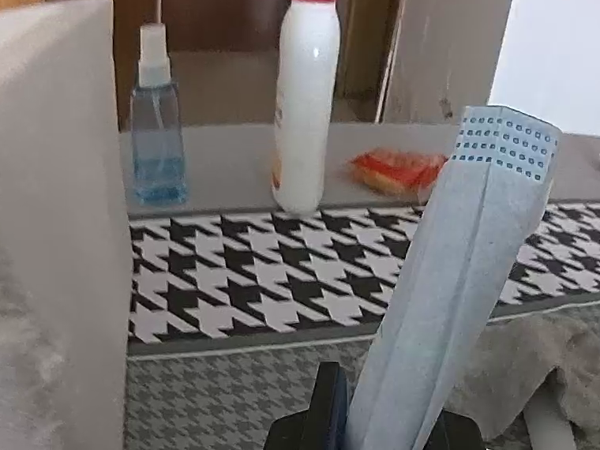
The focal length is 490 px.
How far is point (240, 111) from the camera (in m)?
2.44
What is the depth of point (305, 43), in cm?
27.8
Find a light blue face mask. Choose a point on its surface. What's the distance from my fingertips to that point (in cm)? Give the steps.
Where the fingertips would meet: at (370, 376), depth ≈ 13.1 cm
Light blue face mask: at (488, 201), depth ≈ 8.6 cm
Ahead = object depth - fingertip depth = 8.6 - 13.1 = -4.5 cm
Right of the fingertips ≈ 2.1 cm
Down from the fingertips ≈ -4.3 cm
Straight-line distance = √(ahead² + right² + down²) = √((-4.5)² + 2.1² + (-4.3)²) = 6.6 cm
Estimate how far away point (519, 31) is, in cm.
126.4
